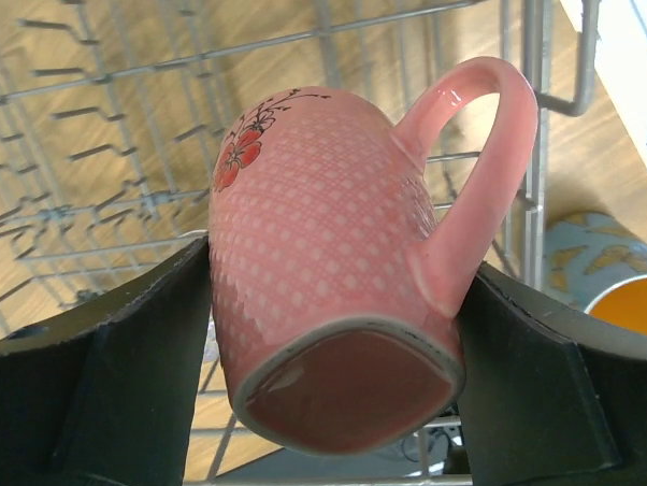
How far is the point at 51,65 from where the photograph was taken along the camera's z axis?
370mm

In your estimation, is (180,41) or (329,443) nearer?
(329,443)

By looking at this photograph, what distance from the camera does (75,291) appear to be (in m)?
0.440

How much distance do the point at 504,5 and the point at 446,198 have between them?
0.149 meters

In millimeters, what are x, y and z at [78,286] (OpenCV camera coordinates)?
(-257, 46, 438)

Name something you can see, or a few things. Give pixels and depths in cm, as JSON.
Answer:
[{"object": "mug", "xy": [330, 230], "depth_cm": 10.0}]

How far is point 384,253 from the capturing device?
98 mm

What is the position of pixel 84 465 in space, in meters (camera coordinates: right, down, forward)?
(-0.041, 0.038, 0.072)

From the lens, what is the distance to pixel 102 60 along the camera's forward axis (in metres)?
0.361

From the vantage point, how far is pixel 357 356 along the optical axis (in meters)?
0.095

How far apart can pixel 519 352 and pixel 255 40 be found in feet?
1.080

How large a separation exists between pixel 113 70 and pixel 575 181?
1.340 ft

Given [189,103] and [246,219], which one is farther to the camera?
[189,103]

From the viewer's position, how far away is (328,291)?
9.2 centimetres

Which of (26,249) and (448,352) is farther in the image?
(26,249)

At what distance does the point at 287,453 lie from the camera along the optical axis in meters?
0.477

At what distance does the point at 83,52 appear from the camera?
363mm

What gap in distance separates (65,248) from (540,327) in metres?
0.465
